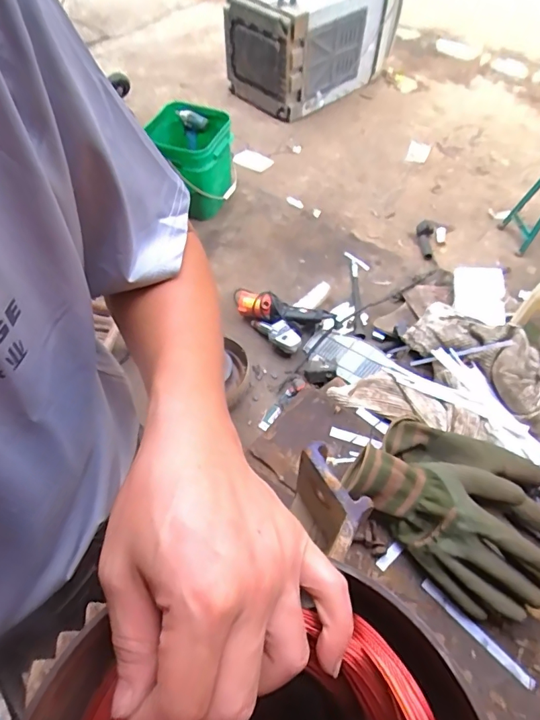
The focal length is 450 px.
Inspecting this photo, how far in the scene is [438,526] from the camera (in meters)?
0.460

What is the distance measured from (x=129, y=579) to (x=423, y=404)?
452 mm

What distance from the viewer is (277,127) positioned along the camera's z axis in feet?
8.643

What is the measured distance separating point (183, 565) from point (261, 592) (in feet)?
0.119

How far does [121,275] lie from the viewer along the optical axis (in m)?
0.313

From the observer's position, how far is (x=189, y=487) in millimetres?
206

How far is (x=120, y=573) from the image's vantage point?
0.197 meters

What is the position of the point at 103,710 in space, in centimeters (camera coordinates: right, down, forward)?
(-8.4, 17.7, 23.0)

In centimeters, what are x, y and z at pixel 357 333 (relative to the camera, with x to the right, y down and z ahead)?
(30.8, -9.3, 159.9)

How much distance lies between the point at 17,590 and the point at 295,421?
0.338 meters

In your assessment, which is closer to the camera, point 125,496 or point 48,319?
point 125,496

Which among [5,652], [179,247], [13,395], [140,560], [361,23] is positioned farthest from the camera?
[361,23]

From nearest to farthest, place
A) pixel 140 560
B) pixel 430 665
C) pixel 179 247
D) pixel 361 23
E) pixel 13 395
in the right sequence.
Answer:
pixel 140 560 → pixel 430 665 → pixel 13 395 → pixel 179 247 → pixel 361 23

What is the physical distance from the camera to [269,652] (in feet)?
0.673

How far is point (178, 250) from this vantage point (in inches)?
13.27

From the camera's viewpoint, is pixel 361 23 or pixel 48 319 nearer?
pixel 48 319

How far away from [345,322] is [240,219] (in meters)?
0.755

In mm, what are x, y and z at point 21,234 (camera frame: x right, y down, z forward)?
(-130, -66, 238)

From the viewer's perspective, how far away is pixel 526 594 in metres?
0.433

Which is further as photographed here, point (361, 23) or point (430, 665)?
point (361, 23)

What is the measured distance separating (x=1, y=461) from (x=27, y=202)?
0.496 ft

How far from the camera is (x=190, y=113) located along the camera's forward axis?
75.45 inches

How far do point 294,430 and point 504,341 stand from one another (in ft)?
0.938
